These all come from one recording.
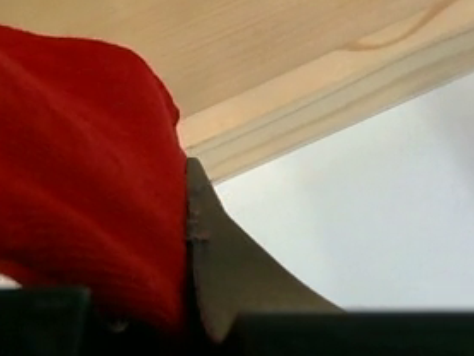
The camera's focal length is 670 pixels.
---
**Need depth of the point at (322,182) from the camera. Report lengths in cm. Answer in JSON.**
{"result_cm": 35.5}

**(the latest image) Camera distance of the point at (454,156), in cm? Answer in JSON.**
{"result_cm": 34.2}

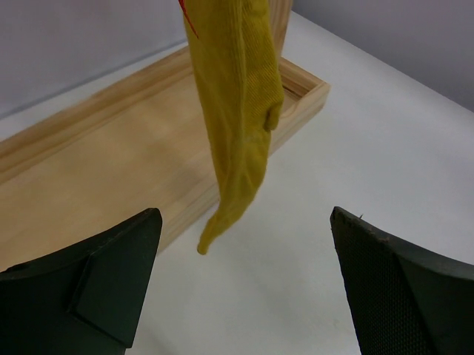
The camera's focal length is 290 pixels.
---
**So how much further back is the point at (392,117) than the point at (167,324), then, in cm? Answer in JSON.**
{"result_cm": 20.5}

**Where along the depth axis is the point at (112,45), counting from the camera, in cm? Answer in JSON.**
{"result_cm": 53.0}

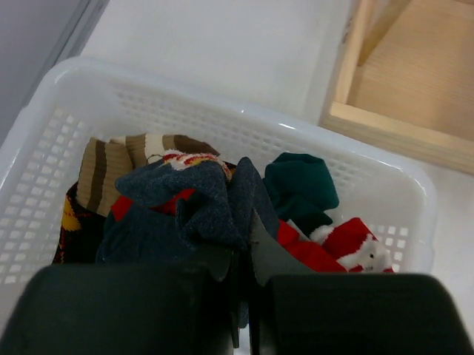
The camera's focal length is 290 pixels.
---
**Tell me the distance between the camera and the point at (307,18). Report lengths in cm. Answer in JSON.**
{"result_cm": 37.1}

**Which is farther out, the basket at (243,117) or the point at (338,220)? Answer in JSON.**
{"result": "point at (338,220)"}

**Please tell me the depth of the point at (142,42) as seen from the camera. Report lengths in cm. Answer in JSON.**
{"result_cm": 36.6}

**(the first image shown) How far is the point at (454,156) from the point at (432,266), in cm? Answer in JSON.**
{"result_cm": 5.6}

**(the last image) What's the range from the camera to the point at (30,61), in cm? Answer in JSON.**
{"result_cm": 37.3}

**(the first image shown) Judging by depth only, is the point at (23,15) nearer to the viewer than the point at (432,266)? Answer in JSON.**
{"result": false}

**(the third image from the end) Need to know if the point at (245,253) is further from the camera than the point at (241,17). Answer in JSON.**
{"result": false}

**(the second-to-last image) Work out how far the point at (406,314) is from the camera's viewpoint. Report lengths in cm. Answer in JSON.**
{"result_cm": 7.9}

